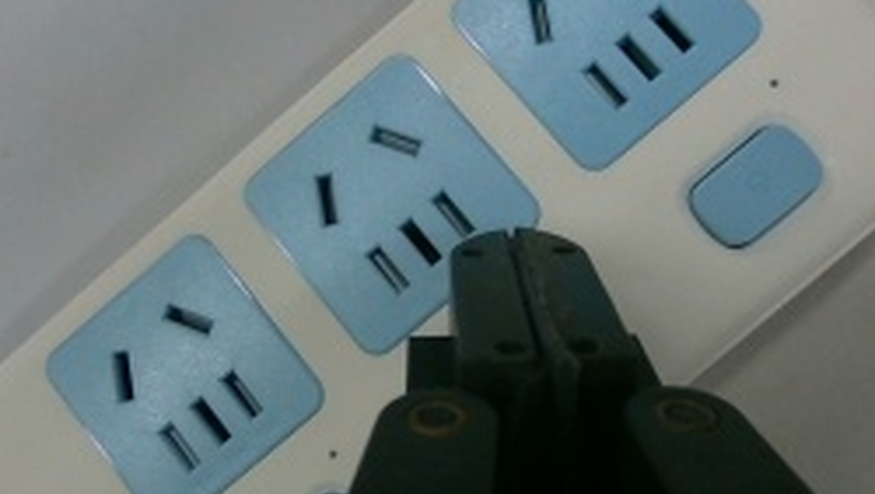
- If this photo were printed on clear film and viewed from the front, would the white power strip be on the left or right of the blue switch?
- left
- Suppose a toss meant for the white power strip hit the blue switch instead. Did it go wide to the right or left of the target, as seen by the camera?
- right
